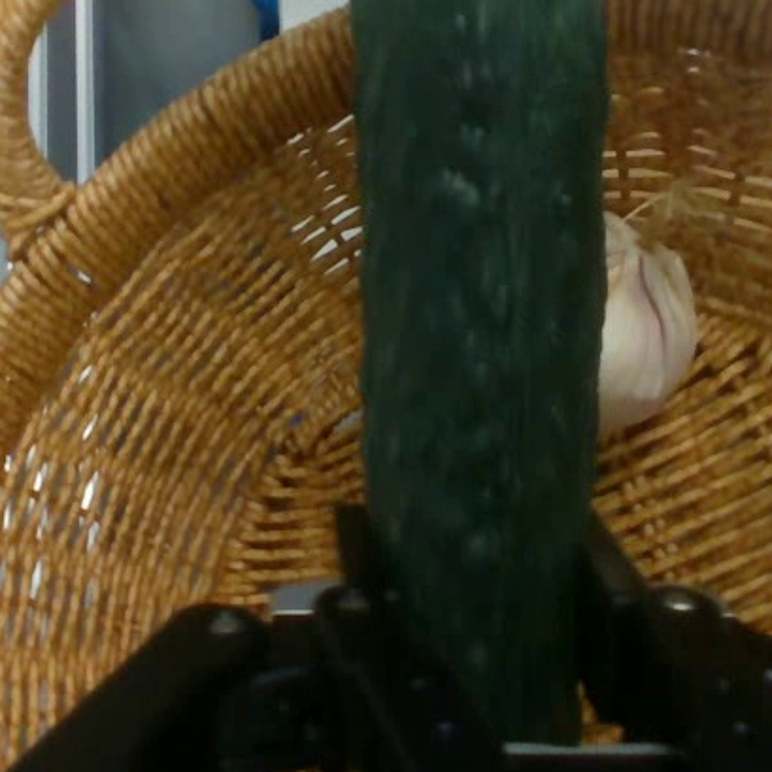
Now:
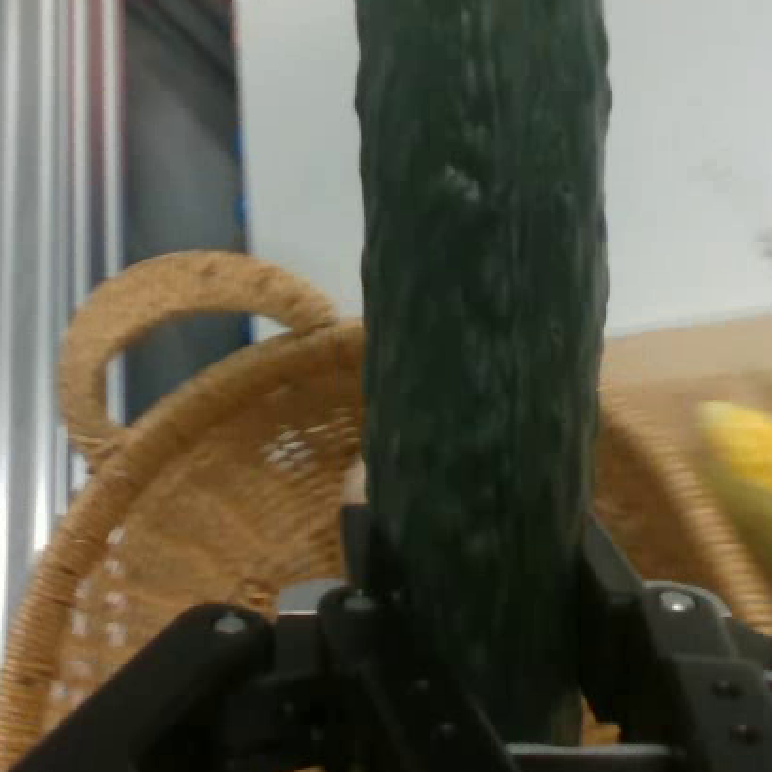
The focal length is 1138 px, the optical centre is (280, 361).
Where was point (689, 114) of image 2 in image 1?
out of view
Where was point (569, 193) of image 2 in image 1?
moved
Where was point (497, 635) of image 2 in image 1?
moved
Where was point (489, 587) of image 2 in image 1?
moved
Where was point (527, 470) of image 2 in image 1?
moved
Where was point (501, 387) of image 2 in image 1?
moved
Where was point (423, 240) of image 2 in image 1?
moved
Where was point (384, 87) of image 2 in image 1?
moved
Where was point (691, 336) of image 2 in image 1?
out of view
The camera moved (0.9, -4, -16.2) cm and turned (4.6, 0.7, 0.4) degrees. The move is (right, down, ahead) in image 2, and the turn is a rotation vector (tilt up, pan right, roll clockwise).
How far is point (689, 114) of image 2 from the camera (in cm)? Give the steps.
Same point in image 1: out of view, so can't triangulate
Depth by eye ≈ 43.5 cm
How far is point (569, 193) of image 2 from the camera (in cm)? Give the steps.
Same point in image 1: it moved, so can't triangulate
Depth by eye ≈ 13.8 cm
